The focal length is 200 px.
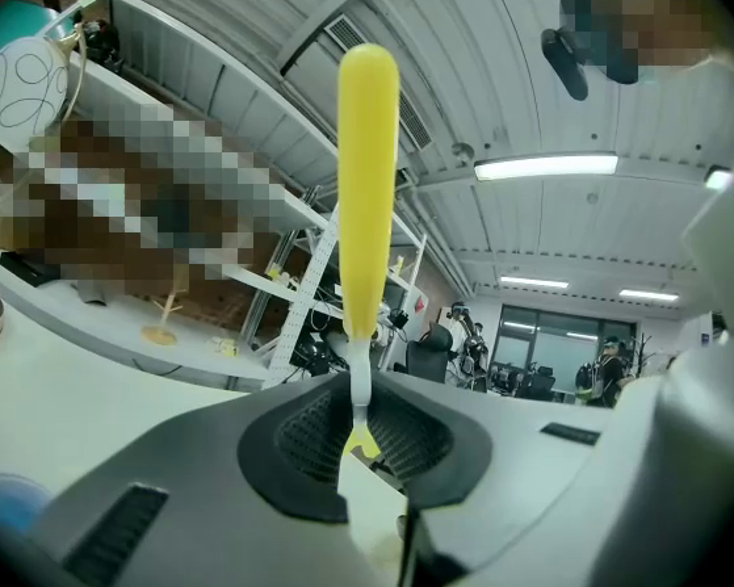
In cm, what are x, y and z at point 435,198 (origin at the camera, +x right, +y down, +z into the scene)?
(100.2, -134.9, 260.6)

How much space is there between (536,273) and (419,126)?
12.258 feet

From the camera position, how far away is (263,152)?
1169 millimetres

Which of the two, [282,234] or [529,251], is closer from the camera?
[282,234]

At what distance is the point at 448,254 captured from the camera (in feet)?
10.426

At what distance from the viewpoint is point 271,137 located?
3.274ft

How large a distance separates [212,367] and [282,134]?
1363 millimetres

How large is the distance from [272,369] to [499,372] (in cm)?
500.6

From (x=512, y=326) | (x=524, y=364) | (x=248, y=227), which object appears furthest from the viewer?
(x=512, y=326)

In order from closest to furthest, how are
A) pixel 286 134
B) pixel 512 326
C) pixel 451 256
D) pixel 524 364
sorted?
pixel 286 134 < pixel 451 256 < pixel 524 364 < pixel 512 326

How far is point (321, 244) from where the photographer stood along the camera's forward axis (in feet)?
3.497

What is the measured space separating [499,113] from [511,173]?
57.4 cm

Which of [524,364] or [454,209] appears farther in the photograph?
[524,364]

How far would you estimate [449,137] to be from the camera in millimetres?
1600

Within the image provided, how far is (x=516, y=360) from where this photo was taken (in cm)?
408.1

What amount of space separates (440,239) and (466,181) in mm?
1066

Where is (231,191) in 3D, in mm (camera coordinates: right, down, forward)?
(-871, -650, 1016)

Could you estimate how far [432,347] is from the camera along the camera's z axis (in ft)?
4.512

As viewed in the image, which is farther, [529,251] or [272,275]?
[529,251]

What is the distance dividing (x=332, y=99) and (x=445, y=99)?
100.0 centimetres

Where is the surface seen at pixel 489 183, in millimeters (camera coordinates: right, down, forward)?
(1507, -1307, 1999)

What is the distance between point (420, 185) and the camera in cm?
218.9

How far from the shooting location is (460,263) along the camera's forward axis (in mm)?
4094
